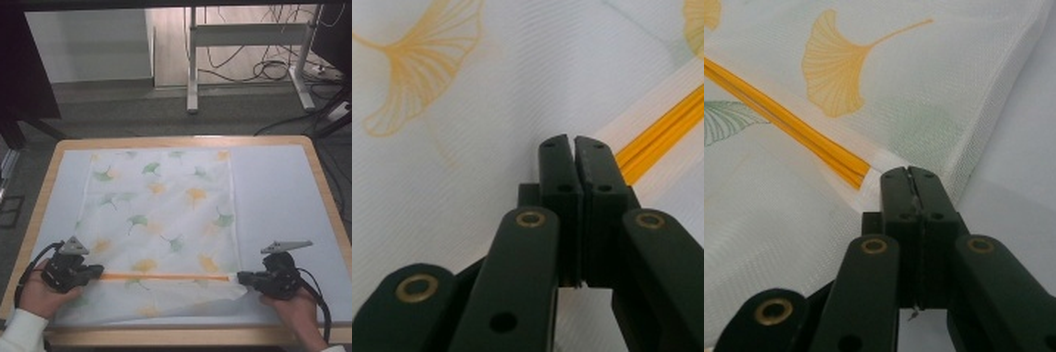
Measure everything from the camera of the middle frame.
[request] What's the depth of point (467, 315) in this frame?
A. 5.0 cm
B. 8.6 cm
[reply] A
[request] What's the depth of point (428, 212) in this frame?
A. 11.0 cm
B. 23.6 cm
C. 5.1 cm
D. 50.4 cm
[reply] A
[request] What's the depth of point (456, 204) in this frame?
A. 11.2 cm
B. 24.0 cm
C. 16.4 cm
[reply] A
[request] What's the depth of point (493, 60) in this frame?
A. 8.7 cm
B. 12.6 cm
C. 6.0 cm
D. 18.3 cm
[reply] B
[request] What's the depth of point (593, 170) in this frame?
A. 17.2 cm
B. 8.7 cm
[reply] B
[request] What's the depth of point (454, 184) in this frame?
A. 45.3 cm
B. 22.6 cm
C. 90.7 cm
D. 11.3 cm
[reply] D
